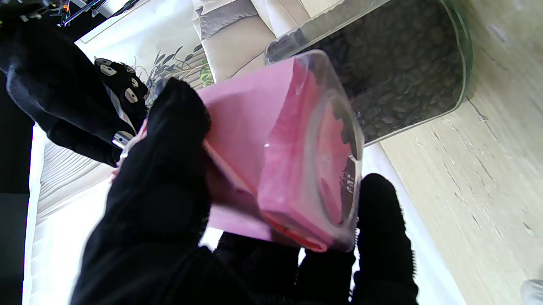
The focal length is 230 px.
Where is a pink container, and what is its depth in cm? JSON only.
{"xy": [283, 143], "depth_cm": 7.6}
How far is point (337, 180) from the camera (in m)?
0.090
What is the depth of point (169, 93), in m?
0.079
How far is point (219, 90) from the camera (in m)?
0.098
